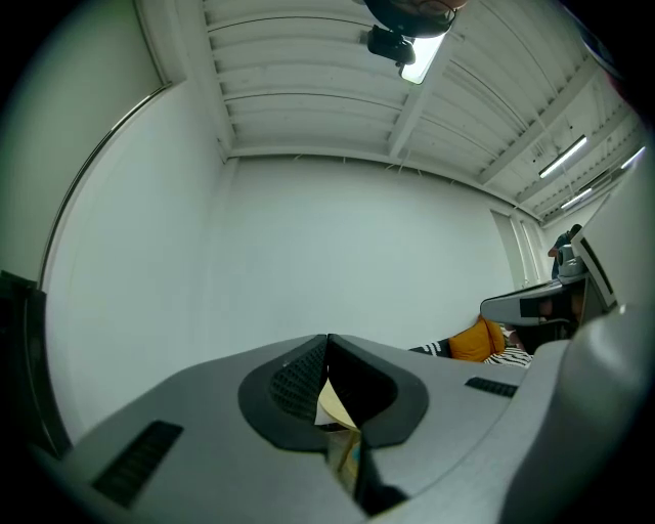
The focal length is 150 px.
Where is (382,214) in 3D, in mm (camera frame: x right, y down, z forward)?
(610, -496, 1575)

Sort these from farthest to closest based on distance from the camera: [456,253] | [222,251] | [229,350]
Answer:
[456,253] > [222,251] > [229,350]

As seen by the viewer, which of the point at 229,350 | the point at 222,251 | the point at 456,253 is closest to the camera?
the point at 229,350

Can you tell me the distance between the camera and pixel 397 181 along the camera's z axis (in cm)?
175.6

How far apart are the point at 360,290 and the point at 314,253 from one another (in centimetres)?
52.4

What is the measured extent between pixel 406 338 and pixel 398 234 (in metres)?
1.030

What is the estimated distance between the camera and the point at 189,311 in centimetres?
102.1

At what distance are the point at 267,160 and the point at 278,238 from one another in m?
1.106

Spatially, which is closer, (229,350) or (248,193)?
(229,350)

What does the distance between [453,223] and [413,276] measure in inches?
42.86

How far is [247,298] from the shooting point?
1.200 meters

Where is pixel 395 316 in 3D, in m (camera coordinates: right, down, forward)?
(0.636, 0.516, 1.290)

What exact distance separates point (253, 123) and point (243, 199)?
2.973ft

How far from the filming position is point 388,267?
1.413 meters

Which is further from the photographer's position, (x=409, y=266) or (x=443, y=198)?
(x=443, y=198)

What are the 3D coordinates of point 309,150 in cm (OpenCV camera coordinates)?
(-18.4, -125.8, 155.4)

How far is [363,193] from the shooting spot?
1.627m

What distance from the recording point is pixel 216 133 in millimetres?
1150

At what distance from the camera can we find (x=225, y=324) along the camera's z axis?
111.0 centimetres

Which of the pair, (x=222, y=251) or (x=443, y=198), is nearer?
(x=222, y=251)

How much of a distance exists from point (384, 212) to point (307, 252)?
94.5 cm

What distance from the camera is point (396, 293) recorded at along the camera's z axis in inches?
53.22

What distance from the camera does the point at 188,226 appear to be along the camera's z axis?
104.8 centimetres
